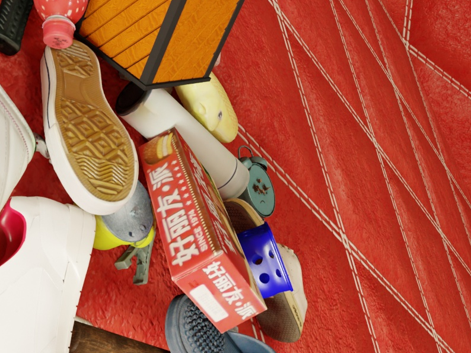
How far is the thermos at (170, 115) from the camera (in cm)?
76.2
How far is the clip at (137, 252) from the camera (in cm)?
65.5
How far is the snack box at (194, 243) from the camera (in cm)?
63.7
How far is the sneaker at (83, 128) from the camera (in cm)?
57.8
